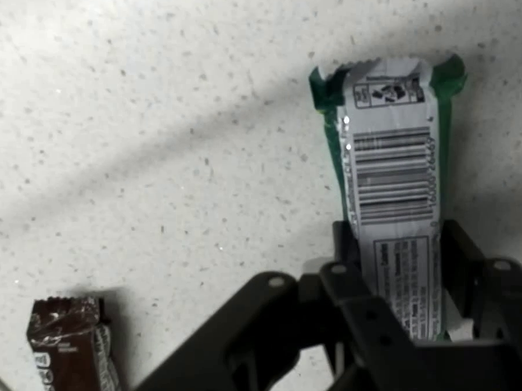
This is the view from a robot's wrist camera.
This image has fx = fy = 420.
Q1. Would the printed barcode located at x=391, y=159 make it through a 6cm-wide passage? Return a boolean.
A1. true

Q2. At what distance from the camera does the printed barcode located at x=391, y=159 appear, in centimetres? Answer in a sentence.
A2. Measured from the camera, the printed barcode located at x=391, y=159 is 14.4cm away.

